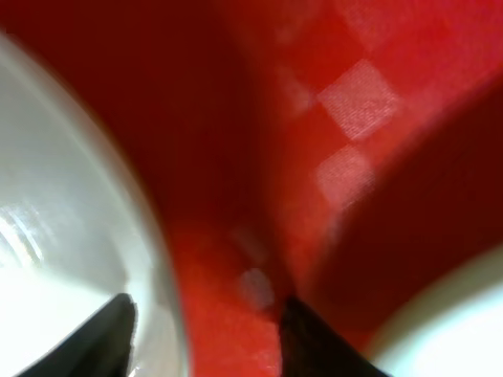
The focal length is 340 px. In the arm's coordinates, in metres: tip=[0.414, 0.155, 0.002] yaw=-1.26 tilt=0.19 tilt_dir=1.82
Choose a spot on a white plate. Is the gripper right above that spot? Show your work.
White plate: at (15, 231)
Spot straight below the gripper: (207, 296)
Offset right in the image ~ -0.057 m
Offset up in the image ~ 0.018 m
Image right, in the arm's axes = (cos(yaw), sin(yaw)) = (cos(-1.26), sin(-1.26)) = (0.306, -0.952)
Image up, in the arm's axes = (-sin(yaw), cos(yaw)) = (0.952, 0.306)
Move = offset right * image right + offset up * image up = -0.057 * (0.306, -0.952) + 0.018 * (0.952, 0.306) = (0.000, 0.060) m
New position = tip + move = (0.414, 0.155) + (0.000, 0.060) = (0.414, 0.215) m
Length of the move = sqrt(0.000**2 + 0.060**2) = 0.060 m
Lined up (within 0.02 m)? 0.060 >= 0.02, so no
